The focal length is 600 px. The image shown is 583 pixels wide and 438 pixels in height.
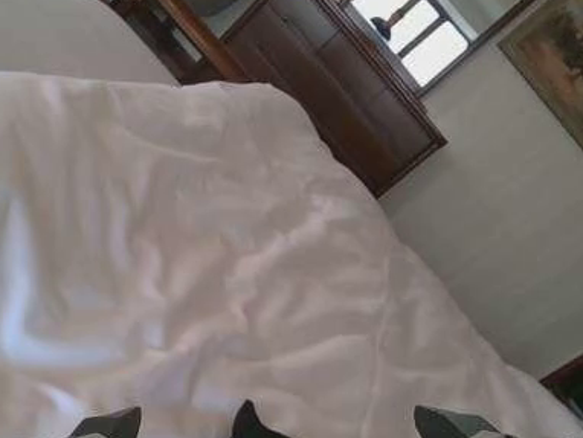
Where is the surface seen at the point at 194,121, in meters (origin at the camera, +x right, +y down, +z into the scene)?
(-0.128, -0.127, 0.801)

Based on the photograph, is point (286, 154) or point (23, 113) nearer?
point (23, 113)

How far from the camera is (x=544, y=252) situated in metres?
3.615

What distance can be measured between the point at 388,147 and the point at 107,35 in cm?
194.0

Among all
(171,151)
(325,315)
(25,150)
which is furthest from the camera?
(325,315)

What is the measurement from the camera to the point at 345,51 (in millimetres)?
3086

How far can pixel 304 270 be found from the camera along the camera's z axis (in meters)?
0.799

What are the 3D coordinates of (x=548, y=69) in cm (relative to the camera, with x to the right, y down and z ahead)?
(137.0, -79.0, 341.7)

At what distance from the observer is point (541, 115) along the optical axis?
136.71 inches

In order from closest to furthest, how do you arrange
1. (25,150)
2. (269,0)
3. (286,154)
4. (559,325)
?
(25,150) → (286,154) → (269,0) → (559,325)

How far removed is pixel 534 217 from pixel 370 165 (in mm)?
1110

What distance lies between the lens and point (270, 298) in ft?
2.158

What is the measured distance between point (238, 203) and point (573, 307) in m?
3.414

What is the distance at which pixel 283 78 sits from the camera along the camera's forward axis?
3.153 meters

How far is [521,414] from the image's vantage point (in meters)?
1.272

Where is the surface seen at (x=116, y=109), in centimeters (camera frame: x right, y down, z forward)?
(-17.7, -11.0, 61.1)

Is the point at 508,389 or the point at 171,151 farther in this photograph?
the point at 508,389

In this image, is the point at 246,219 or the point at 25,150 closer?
the point at 25,150

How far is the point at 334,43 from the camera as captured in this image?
3085mm

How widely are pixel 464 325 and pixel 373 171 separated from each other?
170.2 cm

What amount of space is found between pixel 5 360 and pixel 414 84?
3.378 m

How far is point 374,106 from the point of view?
3.113 m

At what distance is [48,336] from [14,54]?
0.758m
